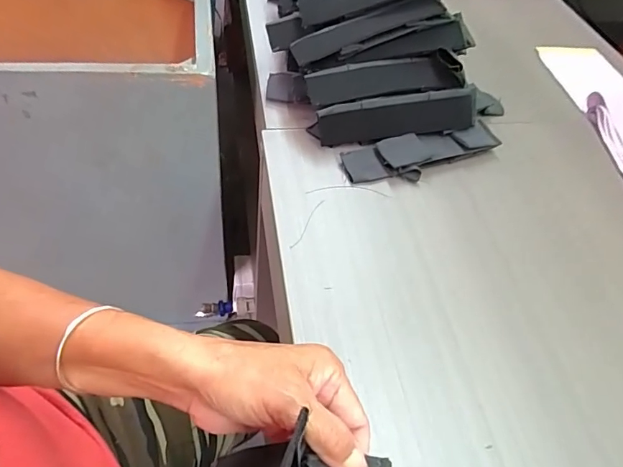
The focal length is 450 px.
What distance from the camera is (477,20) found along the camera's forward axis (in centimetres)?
78.1

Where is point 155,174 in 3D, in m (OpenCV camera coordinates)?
(-0.253, -0.096, 0.705)

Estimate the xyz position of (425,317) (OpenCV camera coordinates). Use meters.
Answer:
(0.103, 0.077, 0.412)

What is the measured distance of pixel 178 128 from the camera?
65.0 cm

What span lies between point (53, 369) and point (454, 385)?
0.992 ft

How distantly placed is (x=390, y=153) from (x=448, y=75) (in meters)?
0.118

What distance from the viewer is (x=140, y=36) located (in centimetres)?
92.1

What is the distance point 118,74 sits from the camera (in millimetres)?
591

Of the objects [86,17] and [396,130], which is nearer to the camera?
[396,130]

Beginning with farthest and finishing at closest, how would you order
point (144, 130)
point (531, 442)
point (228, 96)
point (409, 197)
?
point (228, 96) > point (144, 130) > point (409, 197) > point (531, 442)

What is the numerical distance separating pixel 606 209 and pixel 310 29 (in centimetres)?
39.6

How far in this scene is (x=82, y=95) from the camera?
604mm

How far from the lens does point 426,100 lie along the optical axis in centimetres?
52.7

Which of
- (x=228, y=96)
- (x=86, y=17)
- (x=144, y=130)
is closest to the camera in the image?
(x=144, y=130)

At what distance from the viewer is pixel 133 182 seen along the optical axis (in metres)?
0.710

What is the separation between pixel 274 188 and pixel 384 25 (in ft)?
0.771

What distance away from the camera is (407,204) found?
496 mm

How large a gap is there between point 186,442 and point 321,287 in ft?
0.654

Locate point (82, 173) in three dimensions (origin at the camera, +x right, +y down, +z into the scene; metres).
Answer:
(-0.366, -0.096, 0.689)

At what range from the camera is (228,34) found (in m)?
1.420

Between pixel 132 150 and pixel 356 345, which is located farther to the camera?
pixel 132 150

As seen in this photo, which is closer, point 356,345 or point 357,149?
point 356,345

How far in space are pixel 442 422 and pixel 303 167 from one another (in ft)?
0.973
